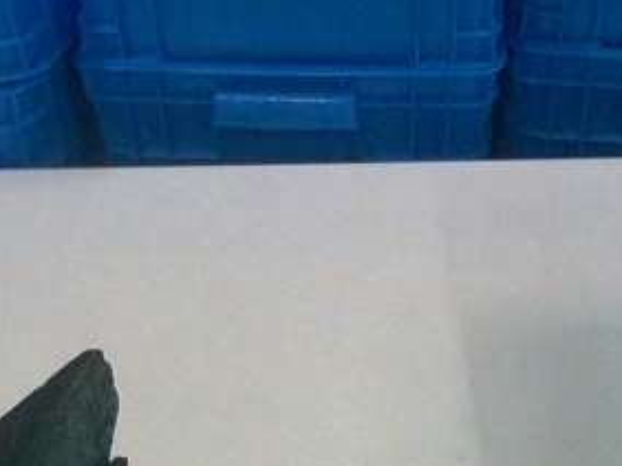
The spot at (457, 51): less than 1000 millimeters from camera? Return a boolean.
True
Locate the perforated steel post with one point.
Can't see any perforated steel post.
Give the depth of the table at pixel (254, 341) relative to the camera. Answer in millimeters.
482 millimeters.
